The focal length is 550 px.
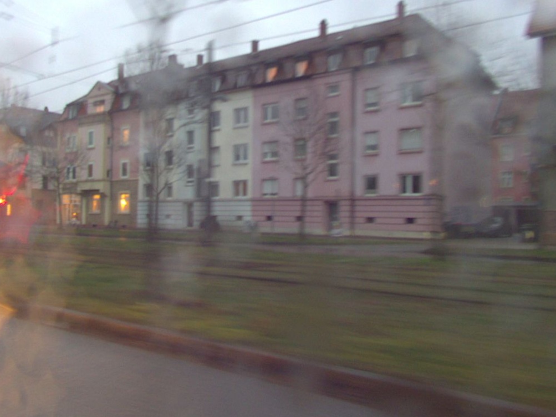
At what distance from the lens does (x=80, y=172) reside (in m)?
59.8

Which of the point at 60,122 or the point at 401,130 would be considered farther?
the point at 60,122

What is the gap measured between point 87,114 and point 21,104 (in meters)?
29.7

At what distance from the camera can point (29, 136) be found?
3231cm

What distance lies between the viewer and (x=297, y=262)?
1566 cm

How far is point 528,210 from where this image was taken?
53178mm

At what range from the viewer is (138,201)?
2185 inches

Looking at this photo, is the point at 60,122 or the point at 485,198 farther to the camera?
the point at 60,122

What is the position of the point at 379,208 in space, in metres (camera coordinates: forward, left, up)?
(40.36, -7.13, 0.00)

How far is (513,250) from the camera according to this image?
26.9 meters

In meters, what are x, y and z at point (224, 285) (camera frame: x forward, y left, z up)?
(9.78, 0.96, -1.32)

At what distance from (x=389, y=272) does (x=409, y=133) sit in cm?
2791

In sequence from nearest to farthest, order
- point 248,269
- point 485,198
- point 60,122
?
point 248,269
point 485,198
point 60,122

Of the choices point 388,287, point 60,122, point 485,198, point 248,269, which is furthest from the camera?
point 60,122

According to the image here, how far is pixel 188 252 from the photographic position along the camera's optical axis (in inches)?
772

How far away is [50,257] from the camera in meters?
15.9

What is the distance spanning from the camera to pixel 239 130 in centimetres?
4776

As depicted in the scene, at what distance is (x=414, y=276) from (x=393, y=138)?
29.0 m

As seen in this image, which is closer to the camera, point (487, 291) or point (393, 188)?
point (487, 291)

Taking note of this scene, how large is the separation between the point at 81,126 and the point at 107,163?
19.3ft

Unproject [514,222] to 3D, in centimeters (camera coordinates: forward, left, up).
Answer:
(5366, -2146, -118)

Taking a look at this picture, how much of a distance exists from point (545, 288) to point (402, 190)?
30.1 m

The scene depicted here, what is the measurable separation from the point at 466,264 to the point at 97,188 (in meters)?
48.7
